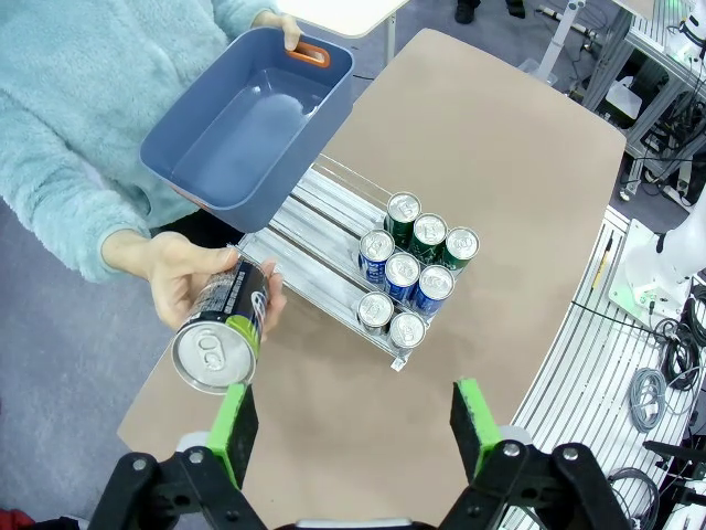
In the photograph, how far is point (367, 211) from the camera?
0.743 metres

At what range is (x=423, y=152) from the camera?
2.566 feet

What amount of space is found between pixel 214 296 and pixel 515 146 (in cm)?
74.6

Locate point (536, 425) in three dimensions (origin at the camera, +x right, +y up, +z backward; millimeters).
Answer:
(387, -335, -743)

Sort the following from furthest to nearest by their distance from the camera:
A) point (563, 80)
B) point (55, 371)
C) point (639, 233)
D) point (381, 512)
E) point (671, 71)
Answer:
point (563, 80) > point (55, 371) > point (671, 71) > point (639, 233) > point (381, 512)

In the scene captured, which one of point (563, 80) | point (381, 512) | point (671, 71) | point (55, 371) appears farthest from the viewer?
point (563, 80)

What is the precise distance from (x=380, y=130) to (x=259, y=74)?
0.303 metres

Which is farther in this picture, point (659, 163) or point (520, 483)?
point (659, 163)

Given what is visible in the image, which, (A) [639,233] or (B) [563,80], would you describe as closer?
(A) [639,233]

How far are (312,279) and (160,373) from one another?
0.344 meters

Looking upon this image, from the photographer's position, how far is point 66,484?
1.344 meters

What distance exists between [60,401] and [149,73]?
1759 mm

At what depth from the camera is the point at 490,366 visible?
2.168 feet

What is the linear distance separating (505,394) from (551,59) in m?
1.661

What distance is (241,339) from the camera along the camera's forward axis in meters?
0.228

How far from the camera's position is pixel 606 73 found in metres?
1.415

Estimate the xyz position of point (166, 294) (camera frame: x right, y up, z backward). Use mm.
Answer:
(-161, -22, -312)

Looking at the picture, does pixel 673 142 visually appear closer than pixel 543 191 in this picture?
No

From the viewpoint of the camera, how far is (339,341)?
2.241ft

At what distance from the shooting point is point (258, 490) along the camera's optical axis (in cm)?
61.0

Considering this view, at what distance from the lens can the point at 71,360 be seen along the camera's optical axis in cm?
153.6

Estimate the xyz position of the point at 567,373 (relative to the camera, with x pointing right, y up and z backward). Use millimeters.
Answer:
(471, -234, -775)

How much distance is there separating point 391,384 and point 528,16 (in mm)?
2693
